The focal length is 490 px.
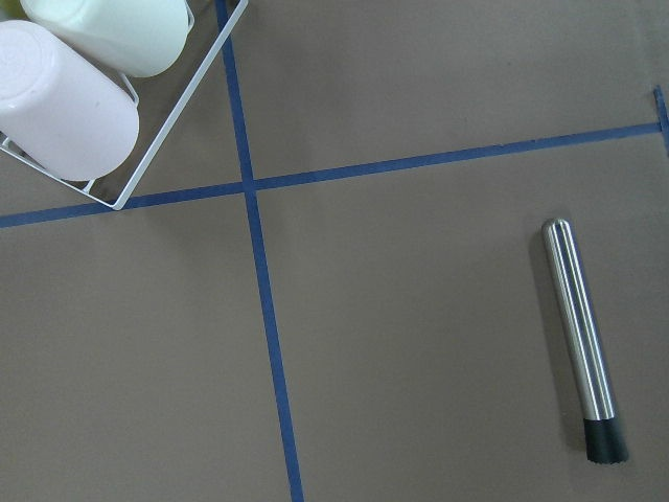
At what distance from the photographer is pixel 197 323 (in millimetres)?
411

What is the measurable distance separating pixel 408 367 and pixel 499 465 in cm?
11.4

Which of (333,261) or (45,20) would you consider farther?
(333,261)

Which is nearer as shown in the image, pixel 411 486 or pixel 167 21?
pixel 167 21

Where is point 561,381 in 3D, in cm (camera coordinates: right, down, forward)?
(20.1, 11.3, 43.0)

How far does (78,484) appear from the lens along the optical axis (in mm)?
389

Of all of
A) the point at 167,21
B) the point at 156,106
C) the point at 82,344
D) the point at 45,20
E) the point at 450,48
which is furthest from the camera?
the point at 450,48

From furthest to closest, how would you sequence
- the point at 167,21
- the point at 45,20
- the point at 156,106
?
the point at 156,106 → the point at 167,21 → the point at 45,20

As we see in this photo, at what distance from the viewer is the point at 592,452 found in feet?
1.341

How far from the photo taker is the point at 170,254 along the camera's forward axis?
416mm

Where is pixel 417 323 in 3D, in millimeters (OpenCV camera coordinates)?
(72, 61, 426)

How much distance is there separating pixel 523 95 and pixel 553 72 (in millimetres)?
40

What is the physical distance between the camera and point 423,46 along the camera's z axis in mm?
457

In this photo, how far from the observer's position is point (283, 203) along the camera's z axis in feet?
1.409

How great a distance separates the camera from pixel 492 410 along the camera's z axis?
1.387 ft

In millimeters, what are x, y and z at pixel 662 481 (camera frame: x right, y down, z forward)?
(290, 202, 427)

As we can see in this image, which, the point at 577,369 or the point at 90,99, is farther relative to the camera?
the point at 577,369

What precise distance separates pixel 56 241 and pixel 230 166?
158 millimetres

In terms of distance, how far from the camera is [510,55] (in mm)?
463

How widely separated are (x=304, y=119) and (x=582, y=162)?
0.263 metres

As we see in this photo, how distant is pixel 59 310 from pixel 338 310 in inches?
9.16

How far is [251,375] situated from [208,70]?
10.73 inches

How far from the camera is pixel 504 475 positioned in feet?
1.369
